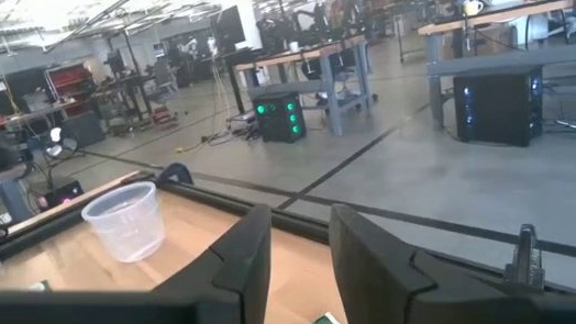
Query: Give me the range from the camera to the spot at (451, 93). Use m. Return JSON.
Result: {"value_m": 3.12}
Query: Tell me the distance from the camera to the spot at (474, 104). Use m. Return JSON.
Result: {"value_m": 2.68}
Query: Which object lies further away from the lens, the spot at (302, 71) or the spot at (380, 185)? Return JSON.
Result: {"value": "spot at (302, 71)"}
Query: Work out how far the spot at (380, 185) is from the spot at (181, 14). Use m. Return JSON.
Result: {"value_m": 3.54}
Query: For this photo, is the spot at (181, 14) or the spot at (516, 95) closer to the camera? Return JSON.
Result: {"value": "spot at (516, 95)"}
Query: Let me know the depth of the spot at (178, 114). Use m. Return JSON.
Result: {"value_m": 4.76}
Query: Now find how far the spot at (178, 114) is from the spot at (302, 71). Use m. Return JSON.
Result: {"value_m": 2.01}
